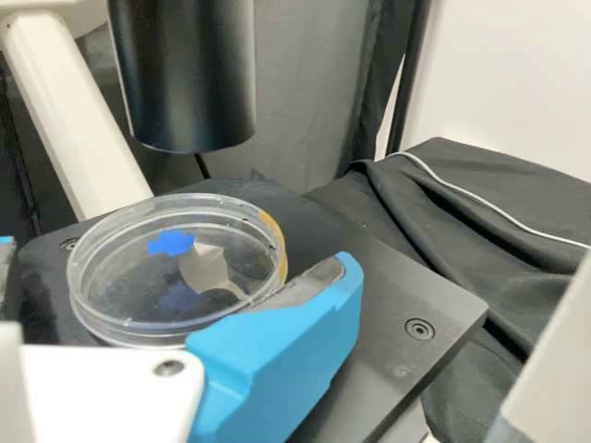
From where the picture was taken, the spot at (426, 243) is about 54.1 cm away.
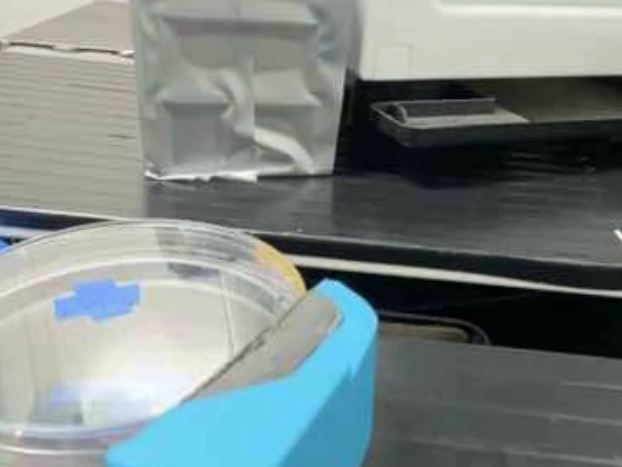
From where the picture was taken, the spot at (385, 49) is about 36.6 cm away.
